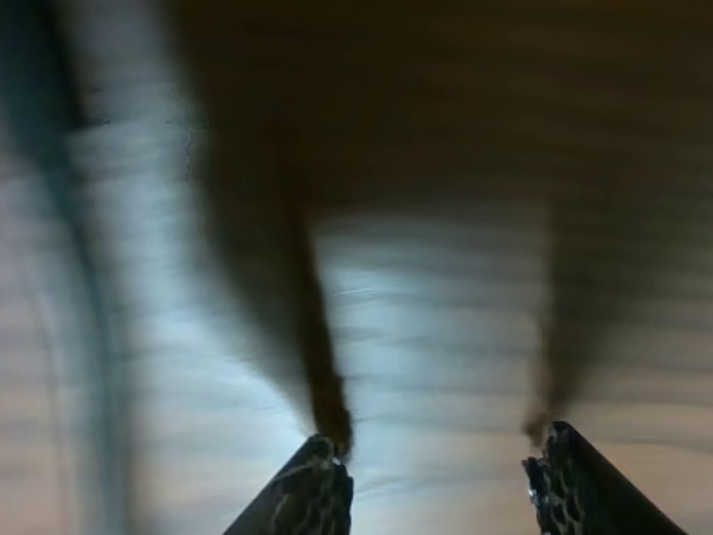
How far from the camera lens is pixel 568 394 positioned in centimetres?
9.3

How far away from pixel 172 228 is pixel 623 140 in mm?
60

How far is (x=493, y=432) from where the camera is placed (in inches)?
3.88

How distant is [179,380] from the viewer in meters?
0.09

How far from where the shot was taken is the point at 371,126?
69mm

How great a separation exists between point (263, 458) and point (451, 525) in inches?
1.66

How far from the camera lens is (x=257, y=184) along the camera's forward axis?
0.07 meters

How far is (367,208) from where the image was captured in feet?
0.25

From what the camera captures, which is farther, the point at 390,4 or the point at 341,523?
the point at 341,523

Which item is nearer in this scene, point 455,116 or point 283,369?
point 455,116

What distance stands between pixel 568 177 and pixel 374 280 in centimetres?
3.0

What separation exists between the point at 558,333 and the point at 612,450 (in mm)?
33

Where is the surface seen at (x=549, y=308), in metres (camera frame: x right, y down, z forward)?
(0.029, 0.006, 0.083)

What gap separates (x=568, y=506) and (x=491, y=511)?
0.145 feet

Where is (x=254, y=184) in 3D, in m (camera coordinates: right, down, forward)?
(-0.013, -0.011, 0.074)

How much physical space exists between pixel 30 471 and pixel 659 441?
0.11m

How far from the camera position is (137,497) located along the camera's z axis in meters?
0.11

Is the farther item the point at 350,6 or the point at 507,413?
the point at 507,413

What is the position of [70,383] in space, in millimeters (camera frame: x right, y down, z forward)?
(-45, 18, 95)

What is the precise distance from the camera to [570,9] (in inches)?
2.39

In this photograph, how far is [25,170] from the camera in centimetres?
7.5
